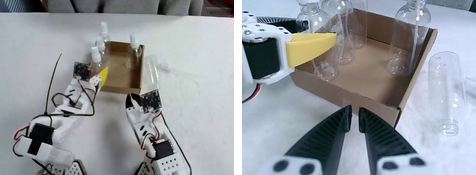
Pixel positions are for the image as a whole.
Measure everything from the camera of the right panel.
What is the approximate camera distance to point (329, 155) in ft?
0.281

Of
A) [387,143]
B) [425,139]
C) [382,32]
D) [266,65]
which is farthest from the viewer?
[382,32]

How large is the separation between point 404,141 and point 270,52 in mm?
133

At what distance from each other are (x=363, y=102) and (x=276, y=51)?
0.104 m

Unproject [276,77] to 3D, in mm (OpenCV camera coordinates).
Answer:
(-82, -10, 158)

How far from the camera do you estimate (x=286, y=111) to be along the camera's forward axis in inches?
9.11

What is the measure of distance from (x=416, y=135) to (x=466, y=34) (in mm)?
292

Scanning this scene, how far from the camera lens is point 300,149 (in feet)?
0.284

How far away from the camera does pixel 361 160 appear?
19.7 cm

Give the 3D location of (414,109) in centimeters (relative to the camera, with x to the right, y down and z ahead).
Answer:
(7.5, 3.1, 23.6)

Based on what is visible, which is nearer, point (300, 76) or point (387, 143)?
point (387, 143)

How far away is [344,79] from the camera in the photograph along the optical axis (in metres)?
0.275

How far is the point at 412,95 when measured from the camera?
0.828 ft

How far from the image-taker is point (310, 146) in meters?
0.089

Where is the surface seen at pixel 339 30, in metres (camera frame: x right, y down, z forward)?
(-0.034, -0.086, 0.250)

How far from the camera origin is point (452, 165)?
0.629 feet

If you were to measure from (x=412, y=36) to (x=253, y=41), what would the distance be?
0.641 feet

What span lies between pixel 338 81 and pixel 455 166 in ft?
0.641

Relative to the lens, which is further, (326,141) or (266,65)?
(266,65)

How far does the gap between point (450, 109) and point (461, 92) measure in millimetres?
41

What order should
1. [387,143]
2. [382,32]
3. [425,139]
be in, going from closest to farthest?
[387,143]
[425,139]
[382,32]

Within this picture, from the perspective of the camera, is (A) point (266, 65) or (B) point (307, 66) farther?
(B) point (307, 66)

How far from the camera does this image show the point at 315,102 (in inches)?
9.57
